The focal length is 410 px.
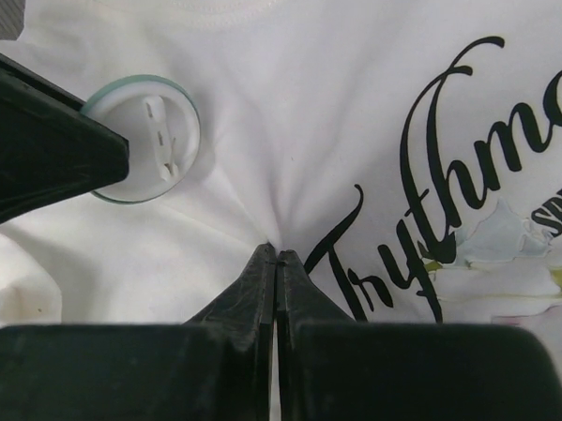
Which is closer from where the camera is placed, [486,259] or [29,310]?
[486,259]

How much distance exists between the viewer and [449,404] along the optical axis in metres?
0.031

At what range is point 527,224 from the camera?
12.4 cm

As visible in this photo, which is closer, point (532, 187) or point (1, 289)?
point (532, 187)

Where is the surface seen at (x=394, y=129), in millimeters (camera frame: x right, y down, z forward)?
(38, -27, 137)

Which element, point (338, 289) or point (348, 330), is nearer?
point (348, 330)

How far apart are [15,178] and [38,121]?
0.015 metres

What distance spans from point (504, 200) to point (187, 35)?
131 millimetres

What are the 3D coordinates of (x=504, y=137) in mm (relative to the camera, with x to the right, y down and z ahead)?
(70, -23, 127)

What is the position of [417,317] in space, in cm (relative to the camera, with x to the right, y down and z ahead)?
(4.5, 3.6, 13.4)

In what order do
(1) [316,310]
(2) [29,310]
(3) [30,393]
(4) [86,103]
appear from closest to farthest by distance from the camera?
1. (3) [30,393]
2. (1) [316,310]
3. (4) [86,103]
4. (2) [29,310]

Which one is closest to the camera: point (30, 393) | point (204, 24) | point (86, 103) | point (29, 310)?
point (30, 393)

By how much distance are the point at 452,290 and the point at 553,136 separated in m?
0.056

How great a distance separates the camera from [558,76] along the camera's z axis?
0.401 ft

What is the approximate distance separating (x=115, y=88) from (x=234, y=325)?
0.073 m

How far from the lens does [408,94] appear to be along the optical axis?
135 millimetres

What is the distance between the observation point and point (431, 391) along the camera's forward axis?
3.1cm

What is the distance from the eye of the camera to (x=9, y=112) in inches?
3.51

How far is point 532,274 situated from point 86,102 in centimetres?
14.0

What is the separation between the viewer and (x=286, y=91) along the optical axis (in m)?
0.149

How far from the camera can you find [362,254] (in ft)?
0.460

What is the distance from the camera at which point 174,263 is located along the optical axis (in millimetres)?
164

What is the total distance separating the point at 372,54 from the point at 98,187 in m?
0.098
